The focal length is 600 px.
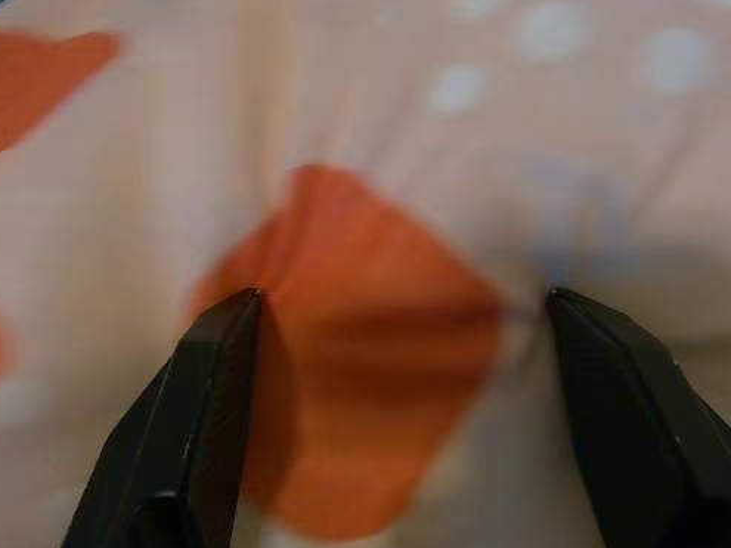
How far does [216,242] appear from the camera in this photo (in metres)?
0.104

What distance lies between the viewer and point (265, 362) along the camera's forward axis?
0.342 feet

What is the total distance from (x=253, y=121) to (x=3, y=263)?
0.047 metres

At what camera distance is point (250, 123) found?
106 mm

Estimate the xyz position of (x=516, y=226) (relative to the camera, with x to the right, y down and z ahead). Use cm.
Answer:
(2.5, -0.8, 10.2)

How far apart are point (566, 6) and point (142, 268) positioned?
0.088 meters

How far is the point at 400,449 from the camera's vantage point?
0.333 ft

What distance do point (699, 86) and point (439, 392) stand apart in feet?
0.223

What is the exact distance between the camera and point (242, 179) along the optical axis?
10.5 cm

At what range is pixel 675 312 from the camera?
0.333ft

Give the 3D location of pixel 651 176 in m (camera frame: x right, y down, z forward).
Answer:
(0.047, -0.016, 0.099)

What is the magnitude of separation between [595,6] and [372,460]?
89mm

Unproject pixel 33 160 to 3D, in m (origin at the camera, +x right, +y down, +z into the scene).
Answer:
(-0.056, -0.019, 0.098)

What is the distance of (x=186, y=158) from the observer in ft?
0.339

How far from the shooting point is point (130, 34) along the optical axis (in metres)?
0.107

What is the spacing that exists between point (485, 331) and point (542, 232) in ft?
0.064

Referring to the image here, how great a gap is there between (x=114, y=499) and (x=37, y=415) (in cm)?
3.0

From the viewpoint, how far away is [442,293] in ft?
0.339
